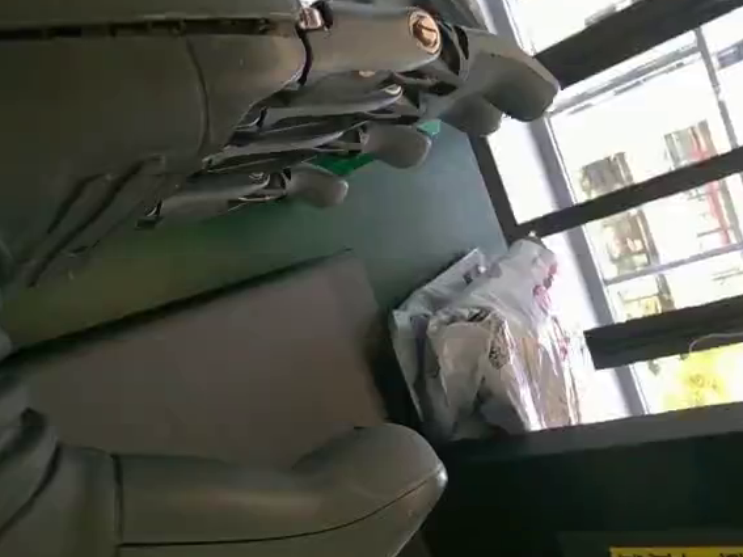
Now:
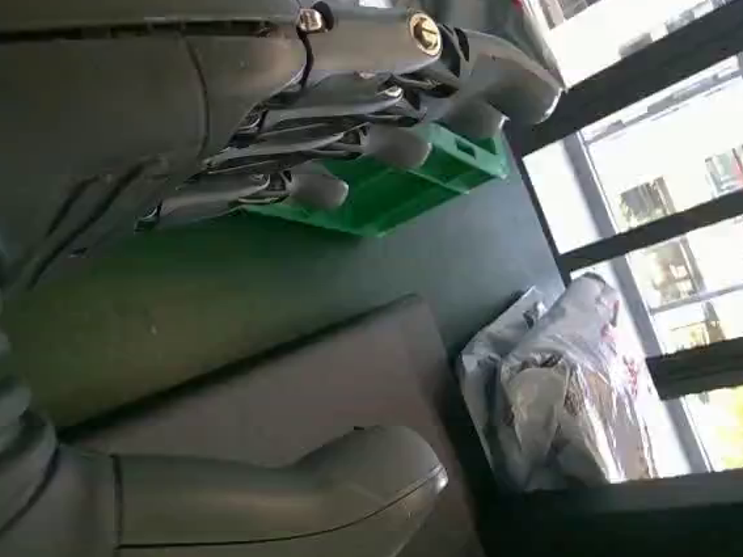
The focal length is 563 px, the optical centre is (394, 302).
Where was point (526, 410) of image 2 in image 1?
[451, 363]
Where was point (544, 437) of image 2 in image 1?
[469, 388]
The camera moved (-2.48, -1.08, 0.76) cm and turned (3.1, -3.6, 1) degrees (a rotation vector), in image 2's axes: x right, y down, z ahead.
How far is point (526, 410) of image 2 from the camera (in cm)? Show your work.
In image 1: (451, 363)
Lens distortion: small
Corrected for the turn = (451, 363) rotated by (-3.1, 3.6, -1) degrees = (489, 393)
Disparity in x = 489 - 526 = -37 px
Pixels from centre = 489 - 394 = 95 px
Depth = (focal length · move right - pixels from centre · move ahead) / disparity = (563 · (-2.48) - 95 · 0.76) / (-37) = (-1396.24 - 72.2) / (-37) = -1468.44 / (-37) = 39.7 cm
